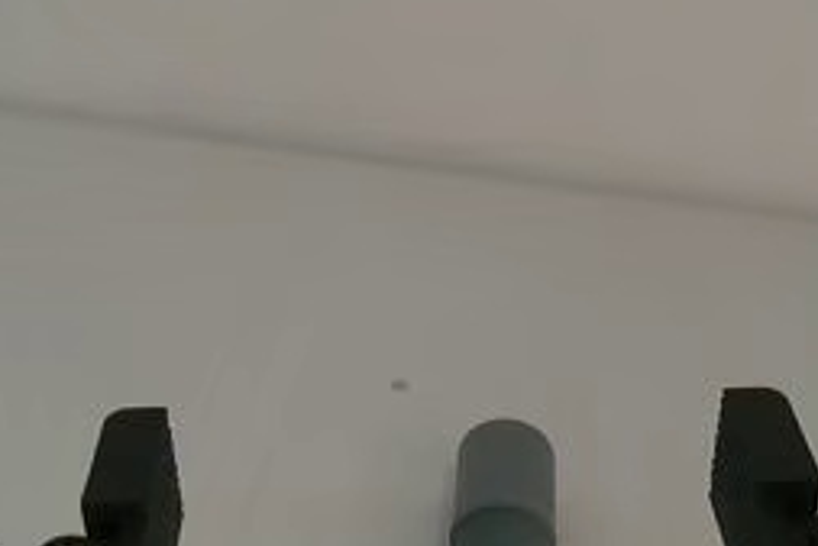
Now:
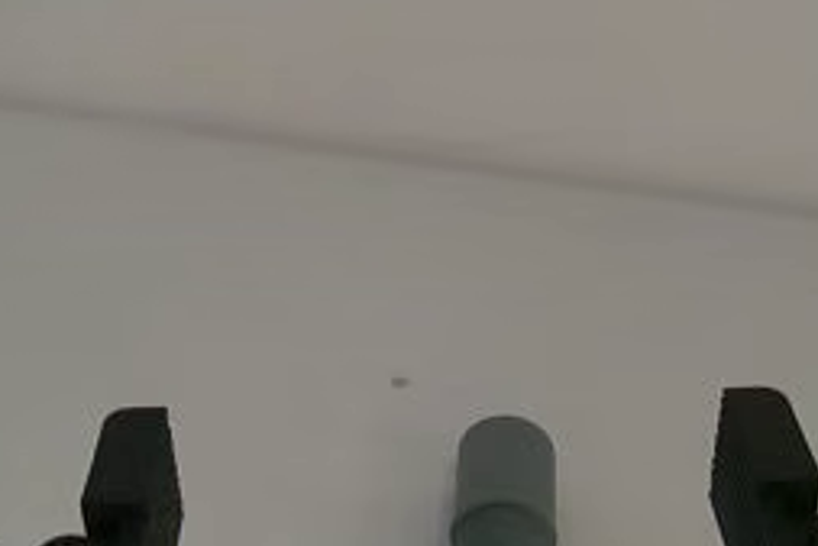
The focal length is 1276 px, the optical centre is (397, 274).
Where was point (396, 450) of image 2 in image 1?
[395, 452]
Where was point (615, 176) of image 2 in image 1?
[614, 179]
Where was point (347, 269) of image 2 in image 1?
[346, 272]
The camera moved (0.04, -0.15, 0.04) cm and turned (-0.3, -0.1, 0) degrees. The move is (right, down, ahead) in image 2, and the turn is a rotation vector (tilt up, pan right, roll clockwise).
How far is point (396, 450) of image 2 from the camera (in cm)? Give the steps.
Same point in image 1: (395, 452)
Lens distortion: small
Without the rotation = (395, 452) rotated by (0.3, 0.1, 0) degrees = (397, 445)
Parallax in y = 445 - 450 = -5 px, too small to triangulate
Depth ~ 35.8 cm
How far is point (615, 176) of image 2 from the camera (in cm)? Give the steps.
Same point in image 1: (614, 179)
Lens distortion: small
Without the rotation = (614, 179) rotated by (0.3, 0.1, 0) degrees = (616, 172)
Parallax in y = 172 - 176 = -4 px, too small to triangulate
Depth ~ 48.8 cm
